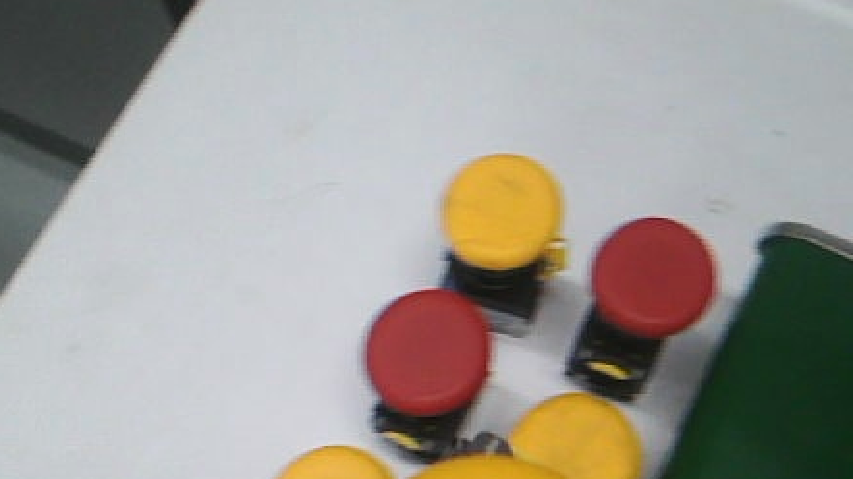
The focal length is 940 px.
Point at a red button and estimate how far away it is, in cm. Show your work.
Pixel: (429, 342)
Edges: (427, 290), (427, 416)
Size in the image = 416 - 290 = 126 px
Physical size ≈ 3.8 cm
Depth = focal length * physical size / size in the image = 940 * 3.8 / 126 = 28.3 cm
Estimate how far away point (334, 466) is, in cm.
26.5
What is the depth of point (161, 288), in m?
0.362
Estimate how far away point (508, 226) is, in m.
0.288
